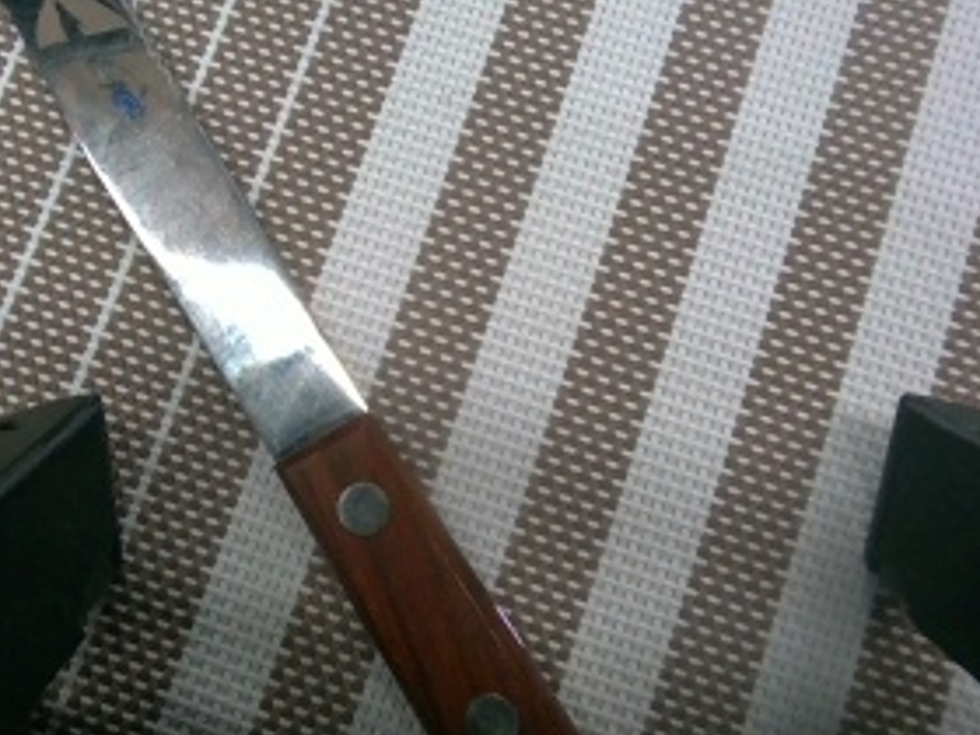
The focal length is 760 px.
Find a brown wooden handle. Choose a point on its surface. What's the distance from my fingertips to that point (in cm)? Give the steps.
Where the fingertips would meet: pixel (478, 418), depth ≈ 11.2 cm
Brown wooden handle: pixel (488, 712), depth ≈ 8.0 cm
Forward = object depth − fingertip depth = 8.0 − 11.2 = -3.2 cm
Right of the fingertips ≈ -0.1 cm
Down from the fingertips ≈ 2.9 cm
Straight-line distance = √(forward² + right² + down²) = √((-3.2)² + (-0.1)² + 2.9²) = 4.3 cm
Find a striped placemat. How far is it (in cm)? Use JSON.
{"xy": [684, 201], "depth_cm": 9.9}
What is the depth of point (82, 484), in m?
0.076
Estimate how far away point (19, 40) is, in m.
0.103
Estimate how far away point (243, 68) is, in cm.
10.2
